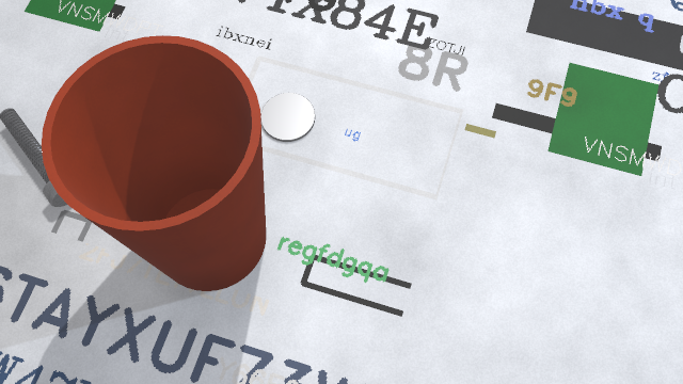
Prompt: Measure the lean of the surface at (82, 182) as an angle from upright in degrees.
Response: 6 deg

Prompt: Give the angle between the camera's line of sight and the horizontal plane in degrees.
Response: 67 deg

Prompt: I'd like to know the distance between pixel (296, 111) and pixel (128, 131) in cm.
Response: 10 centimeters

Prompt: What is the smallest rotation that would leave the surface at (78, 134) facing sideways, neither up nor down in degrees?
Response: 6 deg

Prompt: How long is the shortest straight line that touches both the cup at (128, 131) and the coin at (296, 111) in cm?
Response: 3 centimeters

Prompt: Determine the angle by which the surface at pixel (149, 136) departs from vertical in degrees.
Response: 6 deg

